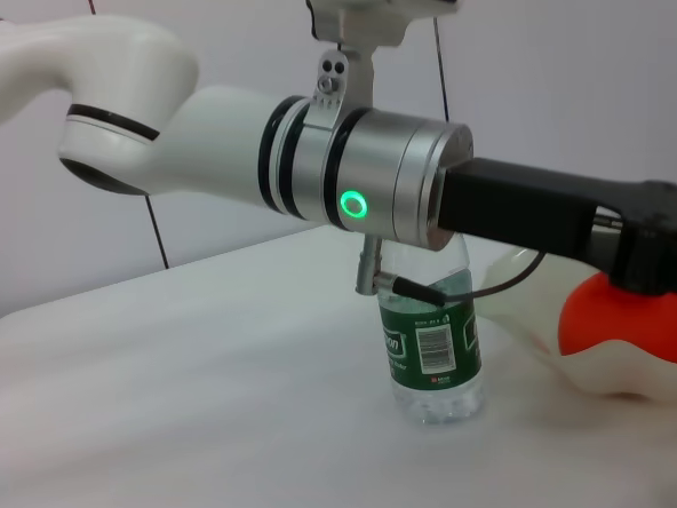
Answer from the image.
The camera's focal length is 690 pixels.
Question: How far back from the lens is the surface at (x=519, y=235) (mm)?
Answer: 318 millimetres, roughly.

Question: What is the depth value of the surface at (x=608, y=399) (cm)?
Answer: It's about 43.9 centimetres away.

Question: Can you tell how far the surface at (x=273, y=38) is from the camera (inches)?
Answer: Somewhere near 32.0 inches.

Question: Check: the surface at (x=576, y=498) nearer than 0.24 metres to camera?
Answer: nope

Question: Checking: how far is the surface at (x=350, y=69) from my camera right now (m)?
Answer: The surface at (x=350, y=69) sits about 0.321 metres away.

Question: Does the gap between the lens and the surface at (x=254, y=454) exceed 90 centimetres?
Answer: nope

